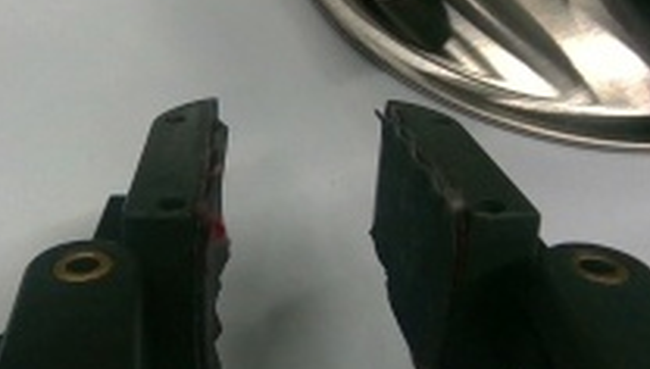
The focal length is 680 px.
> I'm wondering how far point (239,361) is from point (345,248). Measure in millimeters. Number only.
31
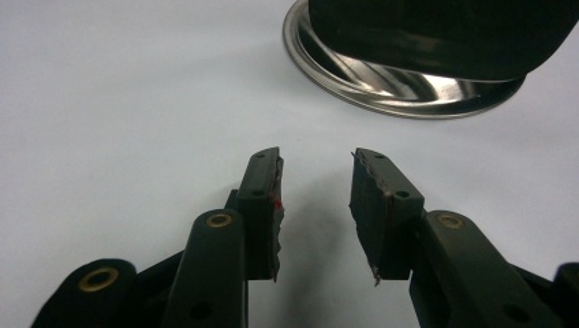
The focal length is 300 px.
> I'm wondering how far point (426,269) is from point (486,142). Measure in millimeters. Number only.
107
